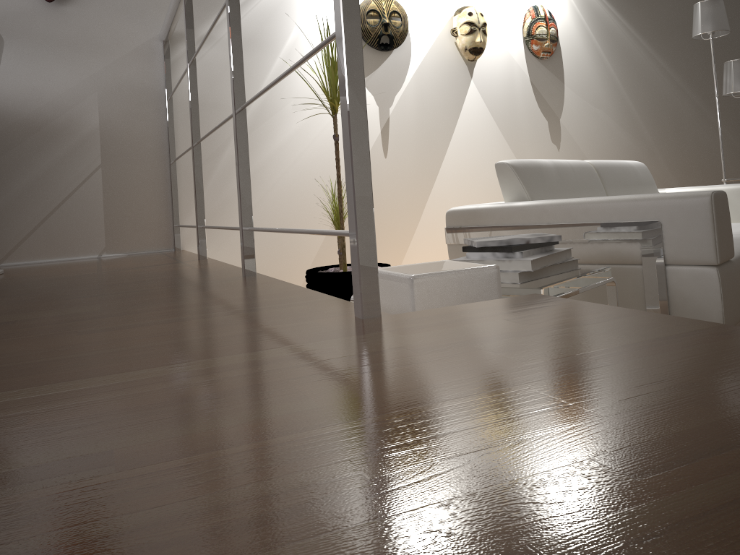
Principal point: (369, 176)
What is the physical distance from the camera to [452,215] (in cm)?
229

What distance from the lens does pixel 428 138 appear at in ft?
11.7

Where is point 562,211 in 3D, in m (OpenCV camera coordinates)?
(0.61, 0.11, 2.01)

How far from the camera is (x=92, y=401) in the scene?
0.56m

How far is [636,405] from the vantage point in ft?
1.50

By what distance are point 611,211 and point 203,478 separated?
174 cm

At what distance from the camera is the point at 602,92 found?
409 centimetres

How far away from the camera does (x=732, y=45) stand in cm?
462

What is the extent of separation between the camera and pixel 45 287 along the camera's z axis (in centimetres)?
164

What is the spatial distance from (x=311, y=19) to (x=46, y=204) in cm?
156

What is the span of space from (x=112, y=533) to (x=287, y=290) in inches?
36.3

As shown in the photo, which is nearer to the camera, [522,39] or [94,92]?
[94,92]

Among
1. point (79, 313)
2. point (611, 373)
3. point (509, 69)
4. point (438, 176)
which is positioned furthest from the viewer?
point (509, 69)

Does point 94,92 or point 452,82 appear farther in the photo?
point 452,82

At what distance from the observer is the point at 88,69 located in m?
2.88

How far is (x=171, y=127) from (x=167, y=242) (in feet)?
1.77

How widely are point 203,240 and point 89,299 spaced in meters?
0.95

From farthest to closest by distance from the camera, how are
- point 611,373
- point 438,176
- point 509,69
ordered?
point 509,69 → point 438,176 → point 611,373

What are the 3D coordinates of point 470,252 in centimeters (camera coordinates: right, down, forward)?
(26, 19, 160)

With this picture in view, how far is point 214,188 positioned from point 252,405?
104 inches

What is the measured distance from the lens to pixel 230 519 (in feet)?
1.08

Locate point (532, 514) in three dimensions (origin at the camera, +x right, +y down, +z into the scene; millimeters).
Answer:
(81, 168, 314)

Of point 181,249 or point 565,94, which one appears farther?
point 565,94
